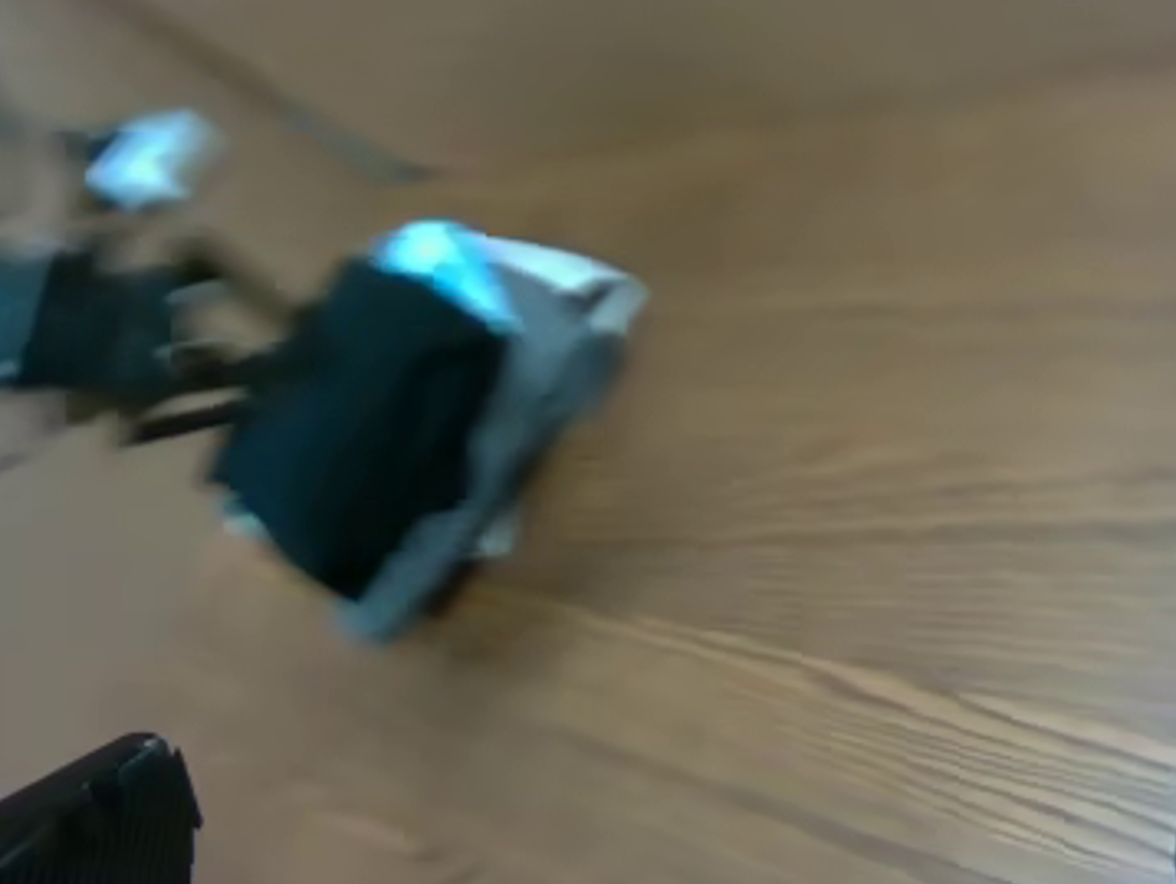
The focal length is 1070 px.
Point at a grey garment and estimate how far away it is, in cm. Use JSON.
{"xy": [560, 353], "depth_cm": 70.7}
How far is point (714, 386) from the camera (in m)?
0.688
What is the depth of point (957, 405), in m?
0.574
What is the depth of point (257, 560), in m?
0.914
